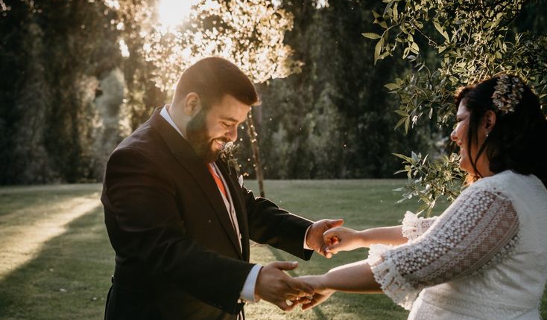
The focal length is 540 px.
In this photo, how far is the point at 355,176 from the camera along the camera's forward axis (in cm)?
2627

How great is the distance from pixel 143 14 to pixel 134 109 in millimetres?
12982

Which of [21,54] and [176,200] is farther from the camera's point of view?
[21,54]

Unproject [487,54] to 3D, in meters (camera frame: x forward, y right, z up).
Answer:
(3.53, 1.42, 0.70)

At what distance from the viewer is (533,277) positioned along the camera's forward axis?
7.34ft

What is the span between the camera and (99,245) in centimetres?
1255

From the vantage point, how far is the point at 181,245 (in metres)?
2.54

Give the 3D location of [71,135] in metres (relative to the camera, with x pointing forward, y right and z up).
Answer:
(31.03, -11.34, 1.35)

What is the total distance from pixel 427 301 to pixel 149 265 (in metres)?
1.34

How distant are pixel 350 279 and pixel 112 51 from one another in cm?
3881

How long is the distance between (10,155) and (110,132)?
9702mm

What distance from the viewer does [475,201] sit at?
216 centimetres

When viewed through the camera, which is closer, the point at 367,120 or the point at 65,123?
the point at 367,120

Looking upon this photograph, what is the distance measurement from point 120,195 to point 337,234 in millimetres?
1424

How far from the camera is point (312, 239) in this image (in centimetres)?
350

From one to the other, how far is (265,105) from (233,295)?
25.8m

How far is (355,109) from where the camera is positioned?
25.2 m

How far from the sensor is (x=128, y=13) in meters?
14.0

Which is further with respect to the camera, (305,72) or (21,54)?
(21,54)

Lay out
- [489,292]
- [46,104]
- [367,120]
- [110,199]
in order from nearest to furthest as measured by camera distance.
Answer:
[489,292] → [110,199] → [367,120] → [46,104]

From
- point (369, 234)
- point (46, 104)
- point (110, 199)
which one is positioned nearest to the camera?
point (110, 199)

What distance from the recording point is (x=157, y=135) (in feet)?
9.57

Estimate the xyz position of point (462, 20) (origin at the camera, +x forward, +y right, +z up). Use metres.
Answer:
(3.58, 1.27, 0.94)
